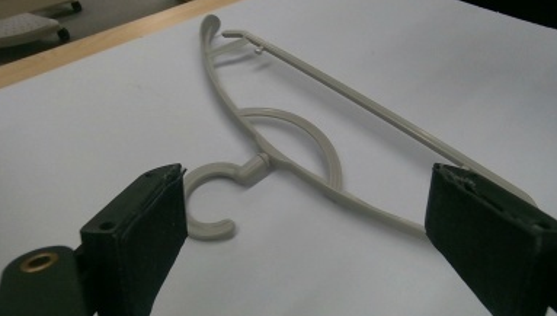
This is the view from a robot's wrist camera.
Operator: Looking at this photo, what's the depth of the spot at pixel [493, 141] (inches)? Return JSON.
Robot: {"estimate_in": 10.7}
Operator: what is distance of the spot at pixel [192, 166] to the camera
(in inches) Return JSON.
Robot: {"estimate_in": 10.0}
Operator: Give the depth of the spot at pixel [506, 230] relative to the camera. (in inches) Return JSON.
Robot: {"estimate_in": 2.7}
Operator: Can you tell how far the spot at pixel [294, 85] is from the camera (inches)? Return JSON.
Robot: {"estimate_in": 12.9}
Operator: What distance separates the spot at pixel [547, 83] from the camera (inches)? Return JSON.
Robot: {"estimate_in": 12.8}
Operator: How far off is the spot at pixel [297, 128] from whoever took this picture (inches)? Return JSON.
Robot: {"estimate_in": 11.2}
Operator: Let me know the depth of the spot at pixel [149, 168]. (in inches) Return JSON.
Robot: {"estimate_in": 10.0}
